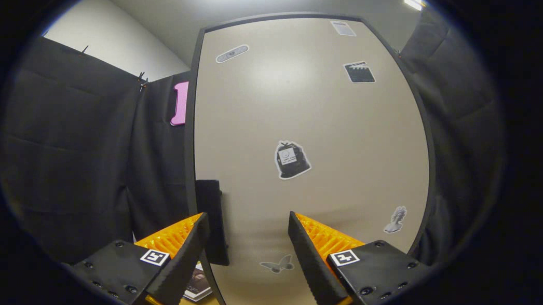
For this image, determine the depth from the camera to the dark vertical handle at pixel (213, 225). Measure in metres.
~0.177 metres
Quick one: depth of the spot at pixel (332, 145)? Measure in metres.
~0.199 metres
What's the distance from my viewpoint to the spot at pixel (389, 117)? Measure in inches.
~7.4 inches
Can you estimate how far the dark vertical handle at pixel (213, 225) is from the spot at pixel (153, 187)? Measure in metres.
~0.791 metres
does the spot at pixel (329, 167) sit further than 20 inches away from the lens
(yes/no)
no
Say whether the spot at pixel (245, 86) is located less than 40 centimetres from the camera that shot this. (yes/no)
yes
